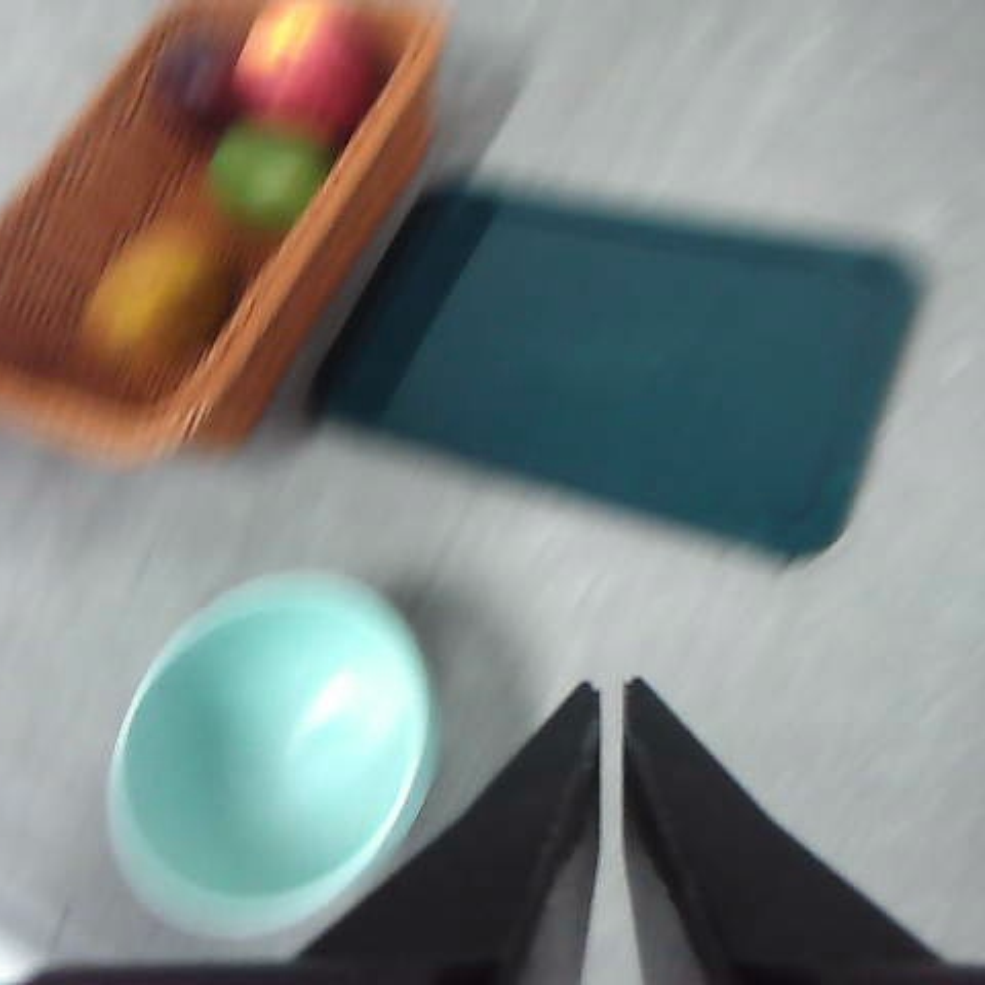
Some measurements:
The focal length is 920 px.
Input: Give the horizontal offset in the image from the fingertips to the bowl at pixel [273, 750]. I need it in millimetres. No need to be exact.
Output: 140 to the left
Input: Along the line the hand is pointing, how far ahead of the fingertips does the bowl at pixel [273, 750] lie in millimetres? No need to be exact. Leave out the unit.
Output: 220
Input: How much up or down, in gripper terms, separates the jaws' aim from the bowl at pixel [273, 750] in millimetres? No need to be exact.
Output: 171 down
